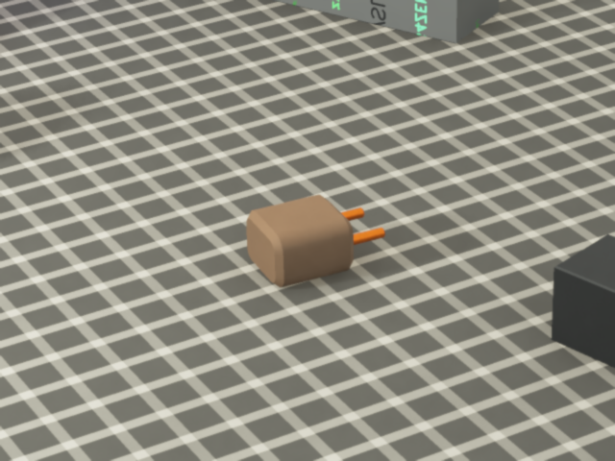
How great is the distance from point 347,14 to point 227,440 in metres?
0.37

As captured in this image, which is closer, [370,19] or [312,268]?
[312,268]

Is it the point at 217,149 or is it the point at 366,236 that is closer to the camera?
the point at 366,236

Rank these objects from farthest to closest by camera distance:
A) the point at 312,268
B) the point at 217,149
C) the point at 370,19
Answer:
the point at 370,19 > the point at 217,149 > the point at 312,268

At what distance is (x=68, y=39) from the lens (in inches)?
43.81

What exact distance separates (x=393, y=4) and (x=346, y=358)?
1.001 ft

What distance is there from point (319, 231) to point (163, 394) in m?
0.10

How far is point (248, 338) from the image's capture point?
86.4cm

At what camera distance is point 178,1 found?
1152 mm

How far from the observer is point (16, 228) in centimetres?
94.5

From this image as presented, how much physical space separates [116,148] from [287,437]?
245mm

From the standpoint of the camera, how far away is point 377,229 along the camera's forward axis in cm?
90.8

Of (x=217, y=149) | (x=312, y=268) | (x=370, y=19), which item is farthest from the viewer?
(x=370, y=19)

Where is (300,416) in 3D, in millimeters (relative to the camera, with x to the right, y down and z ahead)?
(-3, 68, 817)

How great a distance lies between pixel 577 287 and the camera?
0.84m

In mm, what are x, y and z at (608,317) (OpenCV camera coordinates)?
(112, 32, 831)

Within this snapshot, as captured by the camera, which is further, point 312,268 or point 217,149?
point 217,149

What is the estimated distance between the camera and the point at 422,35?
1.11 metres

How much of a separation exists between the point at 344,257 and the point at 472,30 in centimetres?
24.7

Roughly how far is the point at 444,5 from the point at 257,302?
261 millimetres

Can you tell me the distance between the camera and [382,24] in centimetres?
111.6

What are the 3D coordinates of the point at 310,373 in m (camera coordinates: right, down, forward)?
(0.001, 0.054, 0.842)

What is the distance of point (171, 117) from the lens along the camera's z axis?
1034 millimetres
